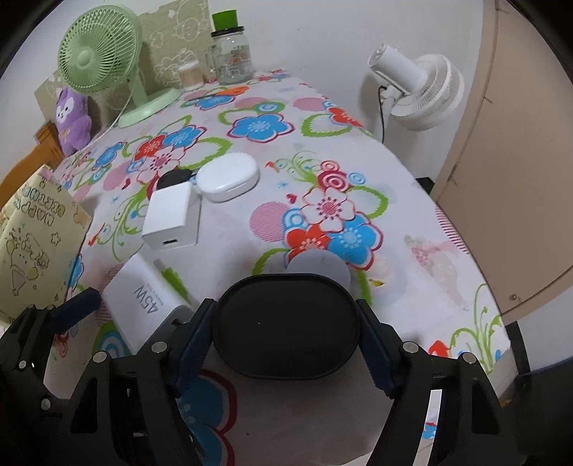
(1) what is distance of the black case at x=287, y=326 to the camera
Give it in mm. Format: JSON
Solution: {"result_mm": 100}
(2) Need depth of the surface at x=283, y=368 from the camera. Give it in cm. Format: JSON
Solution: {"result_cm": 9.0}
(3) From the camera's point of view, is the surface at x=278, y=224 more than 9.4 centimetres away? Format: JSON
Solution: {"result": true}
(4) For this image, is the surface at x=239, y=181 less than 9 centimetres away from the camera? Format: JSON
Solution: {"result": false}
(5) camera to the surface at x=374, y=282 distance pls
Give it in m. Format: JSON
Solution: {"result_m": 0.130}
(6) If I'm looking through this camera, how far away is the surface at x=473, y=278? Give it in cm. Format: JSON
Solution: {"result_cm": 12.2}
